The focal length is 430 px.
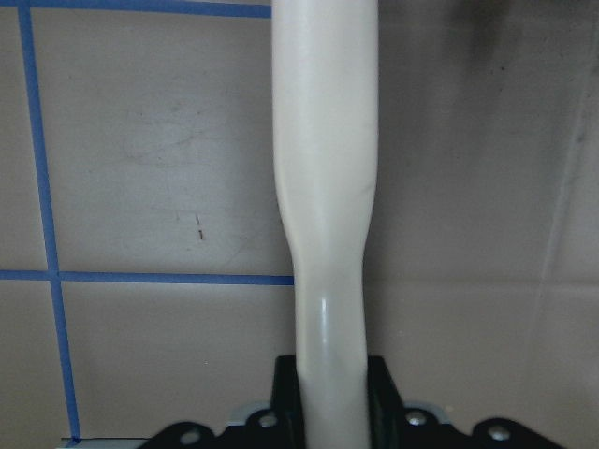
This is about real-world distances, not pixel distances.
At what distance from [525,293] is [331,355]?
0.374m

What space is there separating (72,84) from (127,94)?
4.6cm

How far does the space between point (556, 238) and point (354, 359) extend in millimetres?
370

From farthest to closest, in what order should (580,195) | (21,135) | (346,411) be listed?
(580,195) > (21,135) > (346,411)

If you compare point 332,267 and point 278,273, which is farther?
point 278,273

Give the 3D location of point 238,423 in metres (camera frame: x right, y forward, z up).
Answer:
(-0.017, 0.115, -0.052)

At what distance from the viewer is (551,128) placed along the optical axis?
39.5 cm

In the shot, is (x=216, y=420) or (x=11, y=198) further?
(x=216, y=420)

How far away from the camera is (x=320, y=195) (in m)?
0.141

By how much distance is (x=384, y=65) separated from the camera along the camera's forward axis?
374mm

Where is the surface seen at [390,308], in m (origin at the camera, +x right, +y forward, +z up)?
(0.090, 0.439, -0.083)

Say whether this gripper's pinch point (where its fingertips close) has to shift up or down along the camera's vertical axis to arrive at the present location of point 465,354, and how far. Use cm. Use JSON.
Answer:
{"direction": "down", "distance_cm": 7.8}

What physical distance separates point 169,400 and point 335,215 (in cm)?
39.7

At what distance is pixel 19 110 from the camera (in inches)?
14.59

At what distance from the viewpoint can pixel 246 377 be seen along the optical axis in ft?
1.491

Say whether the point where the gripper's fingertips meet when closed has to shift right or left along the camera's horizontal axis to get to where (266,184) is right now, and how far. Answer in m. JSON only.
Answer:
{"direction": "left", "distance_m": 0.045}

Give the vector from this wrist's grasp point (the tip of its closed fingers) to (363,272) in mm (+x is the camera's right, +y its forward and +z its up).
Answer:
(48, 267, 12)

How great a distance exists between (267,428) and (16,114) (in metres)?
0.383

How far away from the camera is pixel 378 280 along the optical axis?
0.430 metres

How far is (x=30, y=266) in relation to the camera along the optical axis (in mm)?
410

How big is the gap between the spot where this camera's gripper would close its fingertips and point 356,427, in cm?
2.9

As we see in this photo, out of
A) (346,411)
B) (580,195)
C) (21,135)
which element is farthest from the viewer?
(580,195)

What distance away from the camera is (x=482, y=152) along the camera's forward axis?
39.9cm

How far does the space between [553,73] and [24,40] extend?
1.481 ft

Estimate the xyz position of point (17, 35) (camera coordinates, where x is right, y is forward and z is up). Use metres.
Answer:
(-0.234, 0.354, 0.157)

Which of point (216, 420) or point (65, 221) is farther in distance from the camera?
point (216, 420)

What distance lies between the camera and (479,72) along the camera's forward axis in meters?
0.379
